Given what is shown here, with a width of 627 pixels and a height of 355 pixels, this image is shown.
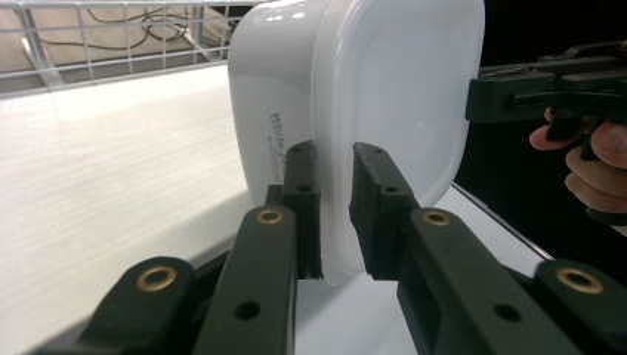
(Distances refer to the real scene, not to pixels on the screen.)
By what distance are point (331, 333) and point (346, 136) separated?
29.9cm

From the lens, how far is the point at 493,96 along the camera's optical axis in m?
0.168

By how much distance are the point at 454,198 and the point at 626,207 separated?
38.9 centimetres

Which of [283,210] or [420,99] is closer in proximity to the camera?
[283,210]

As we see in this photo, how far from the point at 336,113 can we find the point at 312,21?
4.2 cm

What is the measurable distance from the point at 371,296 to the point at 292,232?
1.189 feet

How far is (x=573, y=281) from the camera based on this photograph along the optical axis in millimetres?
59

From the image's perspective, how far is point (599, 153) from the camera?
0.554ft

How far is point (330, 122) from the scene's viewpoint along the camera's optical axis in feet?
0.376

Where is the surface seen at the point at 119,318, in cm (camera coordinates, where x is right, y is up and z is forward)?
(-3.2, -2.3, 5.2)

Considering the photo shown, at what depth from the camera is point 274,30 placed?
0.141m

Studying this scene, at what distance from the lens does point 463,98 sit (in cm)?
18.2

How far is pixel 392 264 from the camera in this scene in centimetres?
8.9

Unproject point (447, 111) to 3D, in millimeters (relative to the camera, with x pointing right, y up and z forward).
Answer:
(76, 38, 183)

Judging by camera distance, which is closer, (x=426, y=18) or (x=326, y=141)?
(x=326, y=141)

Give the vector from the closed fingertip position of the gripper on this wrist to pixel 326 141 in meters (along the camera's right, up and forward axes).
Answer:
(-0.005, 0.015, 0.006)

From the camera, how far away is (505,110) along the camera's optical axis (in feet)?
0.564

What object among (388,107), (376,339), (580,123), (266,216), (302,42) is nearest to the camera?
(266,216)

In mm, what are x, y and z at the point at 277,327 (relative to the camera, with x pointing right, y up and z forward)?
(-6, -23, 49)

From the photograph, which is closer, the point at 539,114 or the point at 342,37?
the point at 342,37

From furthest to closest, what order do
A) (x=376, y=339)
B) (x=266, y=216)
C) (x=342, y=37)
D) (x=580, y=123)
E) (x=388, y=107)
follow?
(x=376, y=339), (x=580, y=123), (x=388, y=107), (x=342, y=37), (x=266, y=216)

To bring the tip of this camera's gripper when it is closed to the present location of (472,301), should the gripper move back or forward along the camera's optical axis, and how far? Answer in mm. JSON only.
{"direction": "back", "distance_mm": 60}

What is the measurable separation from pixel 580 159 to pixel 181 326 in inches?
9.13

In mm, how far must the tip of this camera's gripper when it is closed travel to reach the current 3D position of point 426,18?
88

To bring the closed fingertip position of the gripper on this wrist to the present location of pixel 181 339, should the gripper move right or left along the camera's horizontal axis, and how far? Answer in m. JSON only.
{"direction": "left", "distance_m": 0.033}

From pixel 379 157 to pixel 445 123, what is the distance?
4.12 inches

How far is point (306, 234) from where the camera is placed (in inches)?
3.37
